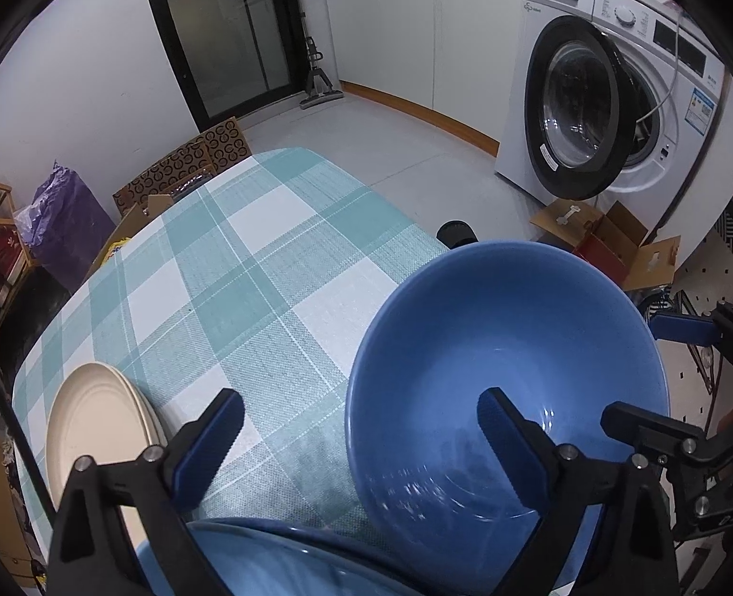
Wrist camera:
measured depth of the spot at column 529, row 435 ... 7.5 cm
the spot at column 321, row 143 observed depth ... 118.5 cm
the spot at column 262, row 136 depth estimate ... 130.3 cm
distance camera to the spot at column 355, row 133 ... 120.6 cm
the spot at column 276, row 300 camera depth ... 23.3 cm
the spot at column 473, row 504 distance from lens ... 12.7 cm
